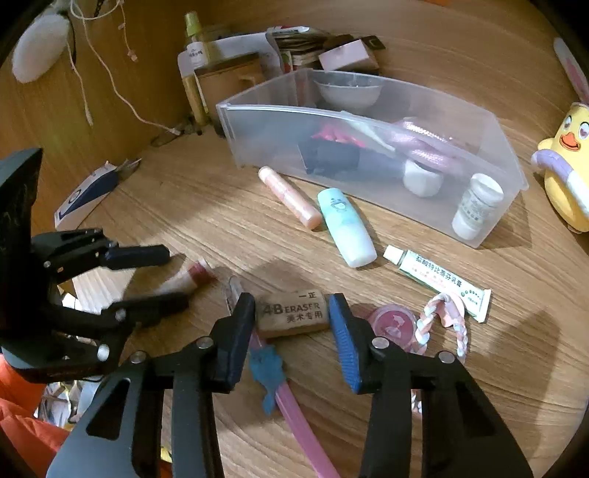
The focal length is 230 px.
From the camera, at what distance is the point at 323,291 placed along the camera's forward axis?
14.0cm

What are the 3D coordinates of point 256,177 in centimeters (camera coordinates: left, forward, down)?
(3.4, 22.2, -6.9)

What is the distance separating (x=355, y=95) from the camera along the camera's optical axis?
0.243 m

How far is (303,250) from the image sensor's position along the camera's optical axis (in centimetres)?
16.1

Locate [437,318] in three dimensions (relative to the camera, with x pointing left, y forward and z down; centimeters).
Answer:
(-9.2, 11.5, 4.6)

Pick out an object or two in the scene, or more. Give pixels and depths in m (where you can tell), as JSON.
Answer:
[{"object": "mint tube", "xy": [346, 228], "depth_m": 0.150}, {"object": "pink round tin", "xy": [392, 322], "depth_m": 0.107}, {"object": "braided hair tie", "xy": [458, 324]}, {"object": "ointment tube", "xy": [438, 283], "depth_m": 0.118}, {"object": "pink tube", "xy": [287, 197], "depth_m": 0.180}, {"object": "clear plastic bin", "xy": [331, 114]}]

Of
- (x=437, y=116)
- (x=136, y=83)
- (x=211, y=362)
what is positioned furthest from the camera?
(x=136, y=83)

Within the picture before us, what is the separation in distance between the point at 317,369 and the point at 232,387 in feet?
0.205

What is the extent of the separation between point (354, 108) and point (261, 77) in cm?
13.1

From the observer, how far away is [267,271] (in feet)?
0.505

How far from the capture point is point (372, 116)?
0.826ft

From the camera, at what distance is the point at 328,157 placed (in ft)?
0.546

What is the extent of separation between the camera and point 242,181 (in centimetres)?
22.1

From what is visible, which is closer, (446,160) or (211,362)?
(211,362)

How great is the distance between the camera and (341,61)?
0.234m

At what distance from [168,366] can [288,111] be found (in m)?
0.169

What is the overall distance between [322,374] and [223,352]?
0.208ft

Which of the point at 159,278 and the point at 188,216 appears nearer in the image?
the point at 159,278
